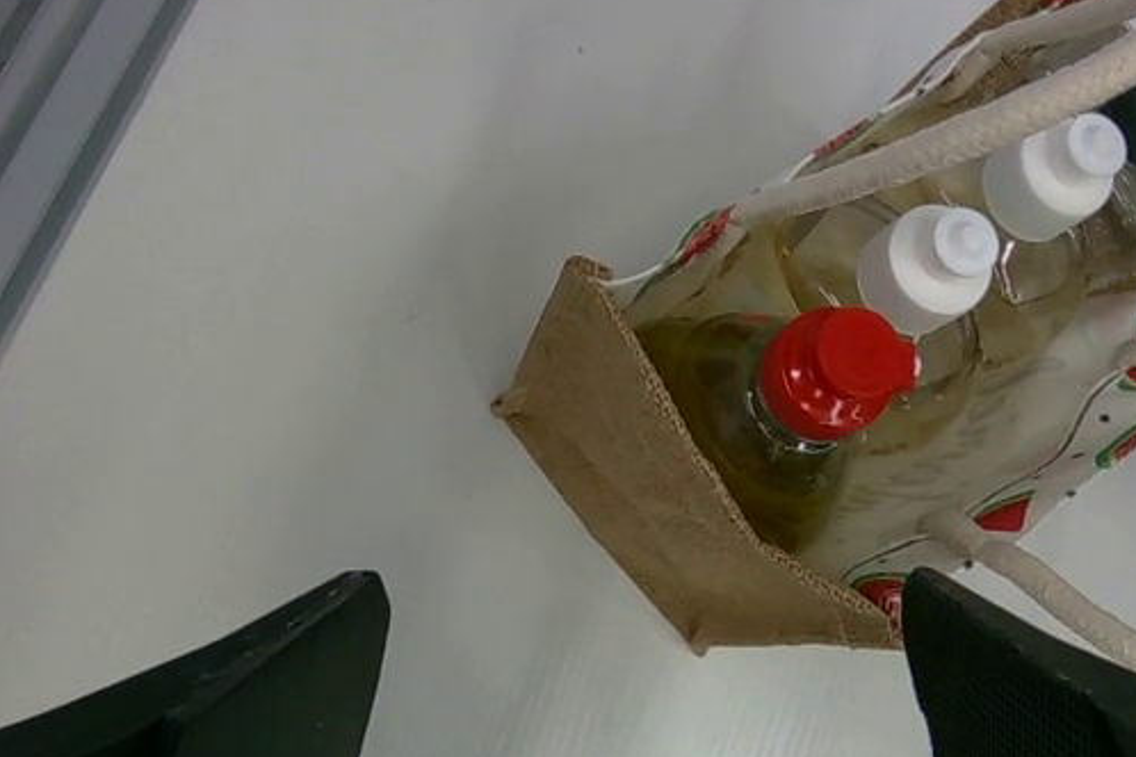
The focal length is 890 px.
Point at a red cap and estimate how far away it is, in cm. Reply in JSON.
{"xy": [833, 368], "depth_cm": 20.0}
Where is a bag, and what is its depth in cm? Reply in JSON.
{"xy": [589, 409], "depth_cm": 29.0}
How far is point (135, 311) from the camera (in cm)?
35.6
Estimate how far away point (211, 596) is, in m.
0.347
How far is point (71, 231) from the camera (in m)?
0.355
